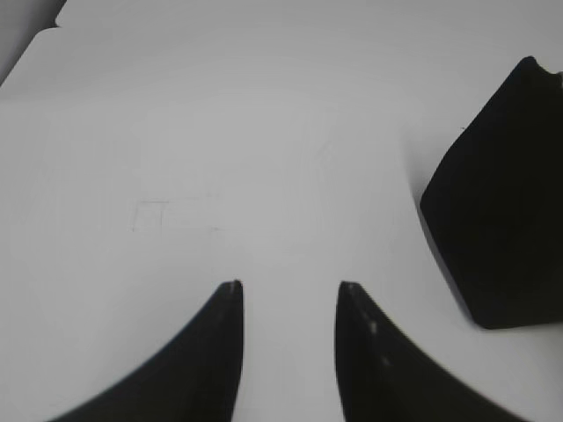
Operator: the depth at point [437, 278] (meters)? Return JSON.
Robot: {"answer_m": 0.319}
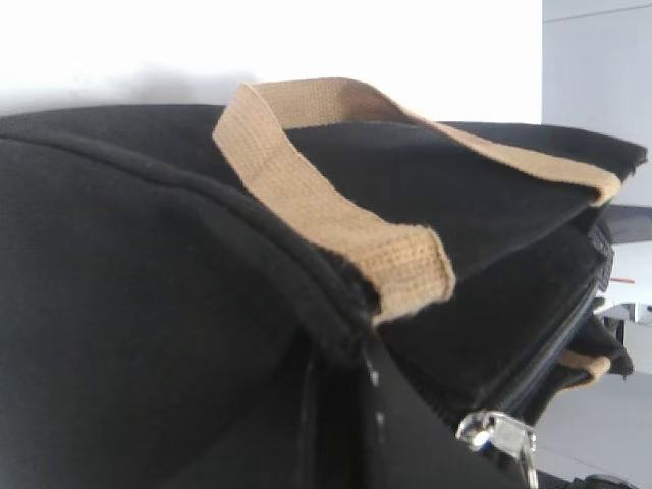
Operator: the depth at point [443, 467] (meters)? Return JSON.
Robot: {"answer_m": 0.066}
